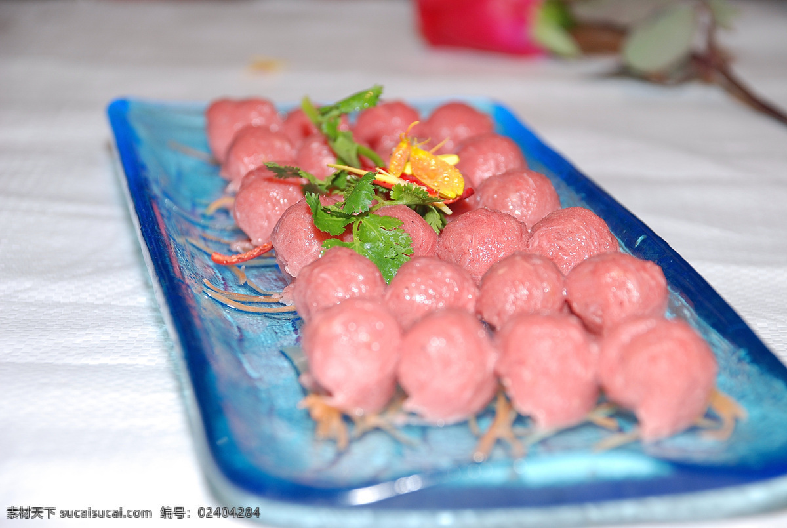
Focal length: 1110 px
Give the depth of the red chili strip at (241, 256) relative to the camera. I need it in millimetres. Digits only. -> 414
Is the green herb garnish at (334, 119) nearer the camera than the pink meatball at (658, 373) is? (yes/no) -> No
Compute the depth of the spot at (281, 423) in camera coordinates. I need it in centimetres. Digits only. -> 32.8
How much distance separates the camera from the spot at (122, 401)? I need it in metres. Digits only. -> 0.360
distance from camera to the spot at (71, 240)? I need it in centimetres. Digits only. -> 47.1
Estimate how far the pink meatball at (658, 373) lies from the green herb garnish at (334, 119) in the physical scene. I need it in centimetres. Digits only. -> 18.7
